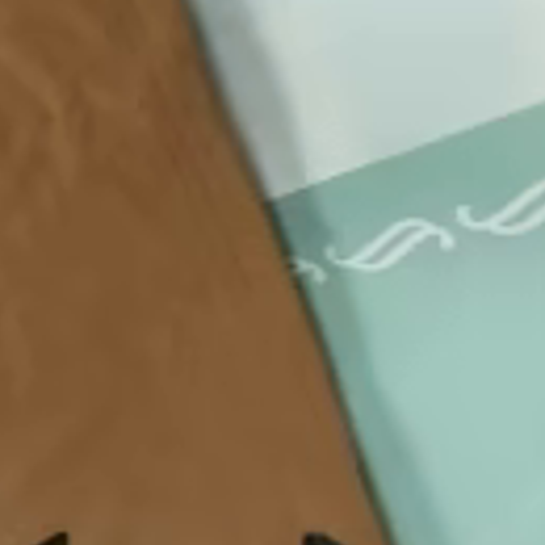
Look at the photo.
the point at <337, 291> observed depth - 24.8 centimetres.
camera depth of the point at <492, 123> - 21.6 centimetres.
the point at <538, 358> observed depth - 22.4 centimetres.
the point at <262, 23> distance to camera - 23.8 centimetres.
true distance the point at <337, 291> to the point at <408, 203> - 3.1 centimetres.
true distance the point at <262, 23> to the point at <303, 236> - 5.3 centimetres.
